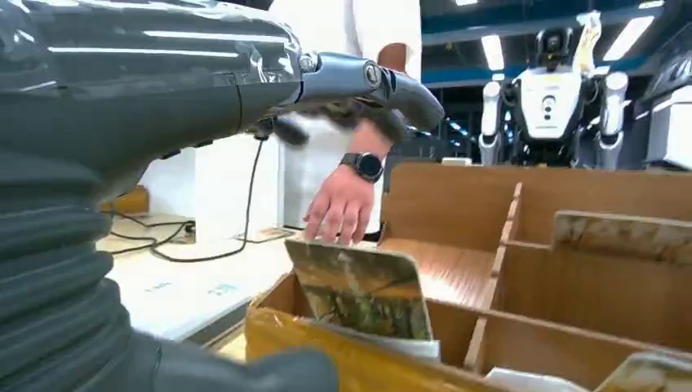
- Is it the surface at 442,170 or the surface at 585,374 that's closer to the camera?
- The surface at 585,374
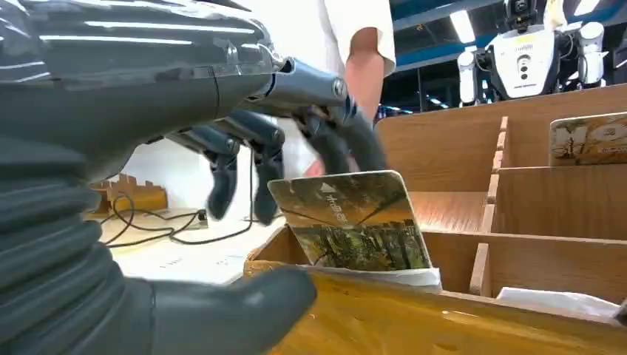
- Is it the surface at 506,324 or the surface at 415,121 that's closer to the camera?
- The surface at 506,324
